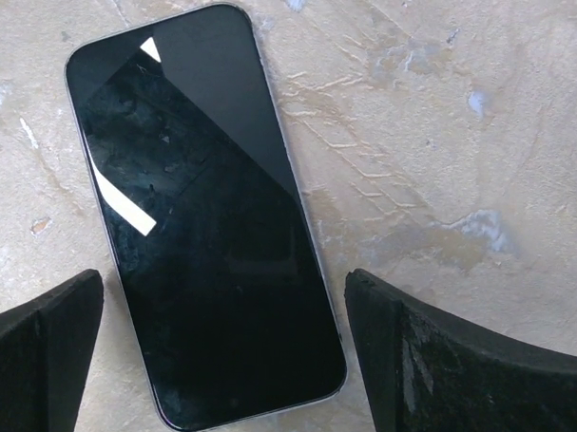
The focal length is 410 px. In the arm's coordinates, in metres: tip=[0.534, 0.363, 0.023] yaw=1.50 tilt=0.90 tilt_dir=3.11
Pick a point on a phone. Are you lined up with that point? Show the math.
Phone: pixel (194, 182)
Where the gripper would land if lowered vertically: (224, 276)
Offset right in the picture ≈ -0.011 m
Offset up in the picture ≈ 0.034 m
Picture right, in the arm's axes = (cos(yaw), sin(yaw)) = (cos(1.50), sin(1.50)) = (0.071, 0.997)
Picture up, in the arm's axes = (-sin(yaw), cos(yaw)) = (-0.997, 0.071)
Move = offset right × picture right + offset up × picture up = -0.011 × (0.071, 0.997) + 0.034 × (-0.997, 0.071) = (-0.035, -0.009) m
Goal = tip + move = (0.534, 0.363) + (-0.035, -0.009) = (0.499, 0.354) m
Distance to move = √((-0.035)² + (-0.009)²) = 0.036 m
Lined up (within 0.02 m)? 0.036 ≥ 0.02, so no
